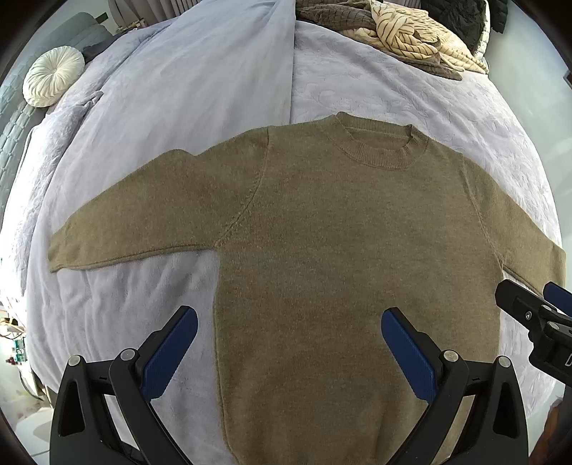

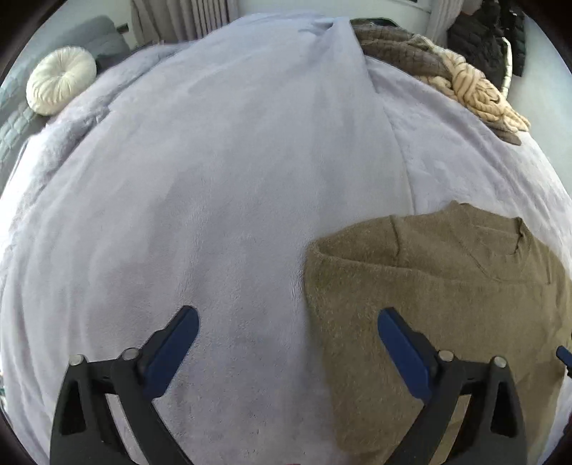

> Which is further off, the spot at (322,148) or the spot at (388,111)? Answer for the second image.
spot at (388,111)
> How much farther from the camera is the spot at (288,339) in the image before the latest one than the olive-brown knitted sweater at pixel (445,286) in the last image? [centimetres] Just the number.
6.1
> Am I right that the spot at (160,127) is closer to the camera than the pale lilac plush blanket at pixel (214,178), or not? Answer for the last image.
No.
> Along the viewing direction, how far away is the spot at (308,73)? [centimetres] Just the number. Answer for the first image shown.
33.0
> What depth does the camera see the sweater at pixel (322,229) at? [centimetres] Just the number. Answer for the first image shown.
25.6
